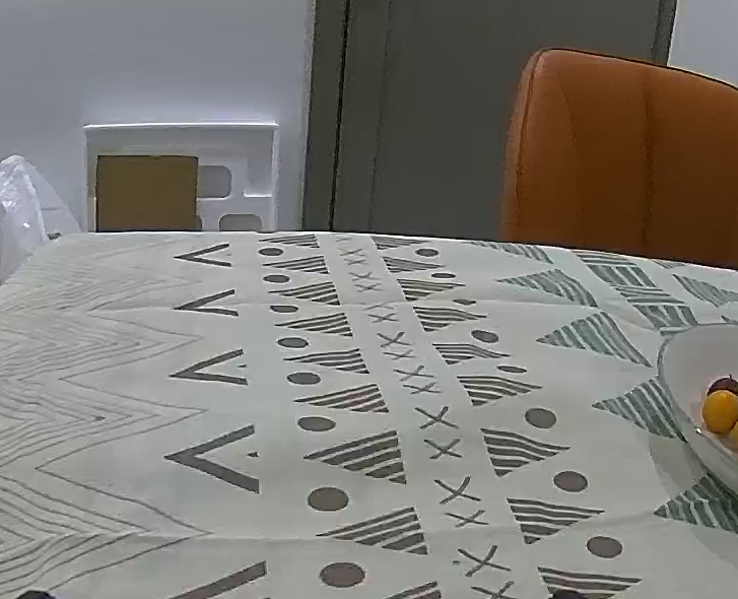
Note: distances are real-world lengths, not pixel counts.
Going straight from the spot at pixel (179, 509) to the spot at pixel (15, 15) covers 1615 mm.
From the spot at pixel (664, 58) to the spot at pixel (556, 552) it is 1767 mm.
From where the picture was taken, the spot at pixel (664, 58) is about 1772 mm away.
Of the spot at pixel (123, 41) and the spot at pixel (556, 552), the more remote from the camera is the spot at pixel (123, 41).
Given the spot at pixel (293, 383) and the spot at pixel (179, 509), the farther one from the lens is the spot at pixel (293, 383).
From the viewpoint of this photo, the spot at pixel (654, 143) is 915 mm away.
